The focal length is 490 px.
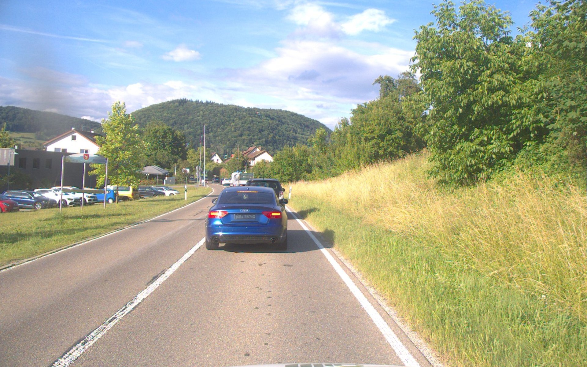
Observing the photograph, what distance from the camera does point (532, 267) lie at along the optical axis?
6560 millimetres

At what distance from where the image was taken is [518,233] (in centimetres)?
917

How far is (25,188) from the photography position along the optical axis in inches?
2167

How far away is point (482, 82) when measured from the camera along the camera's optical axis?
51.2 ft

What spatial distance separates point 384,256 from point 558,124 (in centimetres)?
427

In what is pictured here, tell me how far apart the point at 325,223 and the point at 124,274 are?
9.04m

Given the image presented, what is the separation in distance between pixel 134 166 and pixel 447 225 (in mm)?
34457

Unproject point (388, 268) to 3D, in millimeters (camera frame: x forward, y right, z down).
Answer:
(8184, 1491, 1386)

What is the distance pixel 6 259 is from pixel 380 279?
730cm

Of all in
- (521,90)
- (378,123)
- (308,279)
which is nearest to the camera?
(308,279)

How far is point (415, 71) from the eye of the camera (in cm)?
1649

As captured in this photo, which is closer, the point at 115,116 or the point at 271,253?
the point at 271,253

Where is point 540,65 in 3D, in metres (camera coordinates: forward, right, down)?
(15.74, 7.72, -3.48)

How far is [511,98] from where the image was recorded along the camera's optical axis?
15.1 meters

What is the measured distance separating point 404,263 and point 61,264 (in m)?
6.07

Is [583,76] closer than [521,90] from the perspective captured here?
Yes

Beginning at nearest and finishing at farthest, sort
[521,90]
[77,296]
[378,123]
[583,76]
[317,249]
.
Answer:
[77,296] < [583,76] < [317,249] < [521,90] < [378,123]

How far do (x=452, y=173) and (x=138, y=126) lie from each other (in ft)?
97.4

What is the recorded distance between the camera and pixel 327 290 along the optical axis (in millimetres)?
7163

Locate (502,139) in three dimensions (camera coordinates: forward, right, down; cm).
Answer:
(1614, 667, -129)

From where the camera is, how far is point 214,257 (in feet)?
32.9

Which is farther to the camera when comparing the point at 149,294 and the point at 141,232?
the point at 141,232

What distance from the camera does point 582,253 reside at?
613cm
